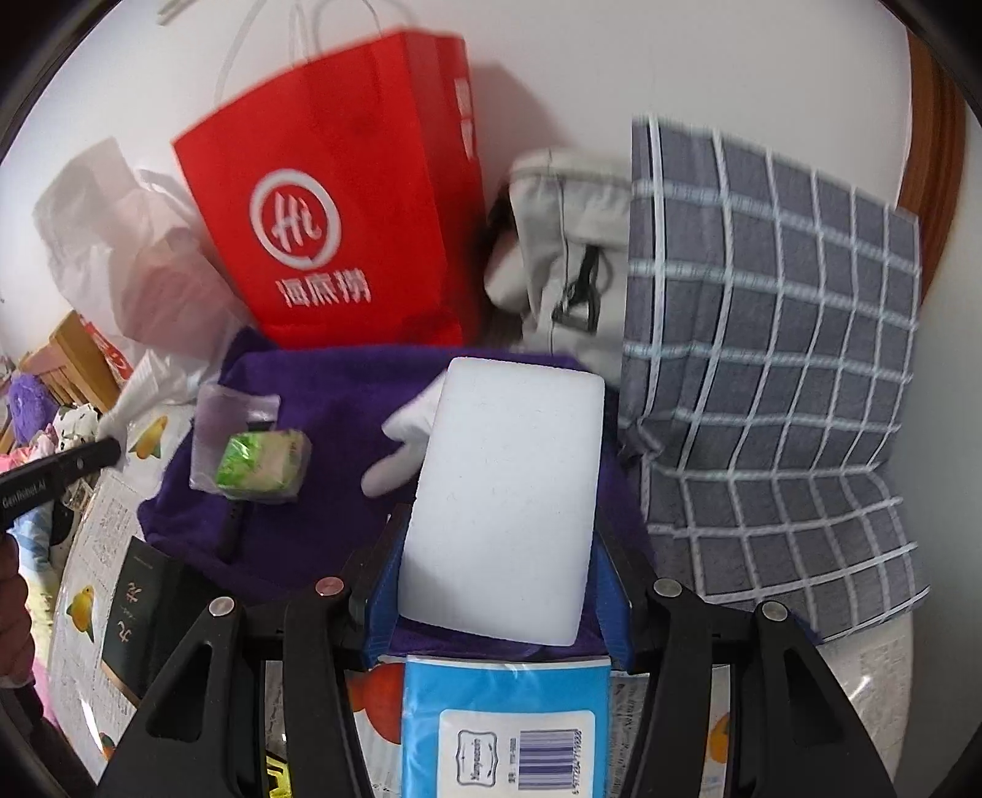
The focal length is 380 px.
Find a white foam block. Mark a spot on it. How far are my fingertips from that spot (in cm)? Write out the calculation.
Where the fingertips would meet: pixel (502, 522), depth ~ 12.9 cm
White foam block: pixel (496, 558), depth ~ 9.5 cm
Forward = object depth - fingertip depth = 9.5 - 12.9 = -3.4 cm
Right of the fingertips ~ -0.2 cm
Down from the fingertips ~ 0.0 cm
Straight-line distance = sqrt(forward**2 + right**2 + down**2) = sqrt((-3.4)**2 + (-0.2)**2 + 0.0**2) = 3.4 cm
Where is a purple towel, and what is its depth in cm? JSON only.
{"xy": [339, 395], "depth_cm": 31.1}
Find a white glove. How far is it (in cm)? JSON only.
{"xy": [410, 425], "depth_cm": 21.9}
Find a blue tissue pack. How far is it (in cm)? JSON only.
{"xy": [485, 730], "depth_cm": 11.5}
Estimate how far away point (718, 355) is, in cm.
18.2
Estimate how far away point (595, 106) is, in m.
0.23
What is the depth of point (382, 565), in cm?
8.3
